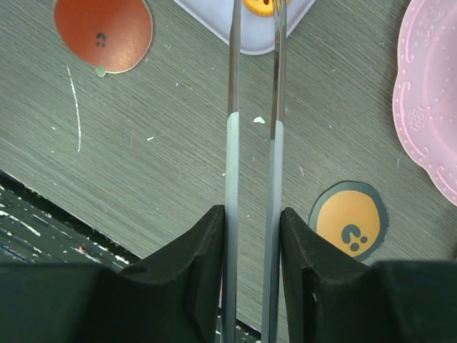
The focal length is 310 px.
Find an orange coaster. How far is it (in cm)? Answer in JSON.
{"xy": [348, 218], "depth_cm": 31.6}
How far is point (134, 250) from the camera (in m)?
0.325
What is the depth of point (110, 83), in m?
0.286
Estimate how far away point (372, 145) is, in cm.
29.9
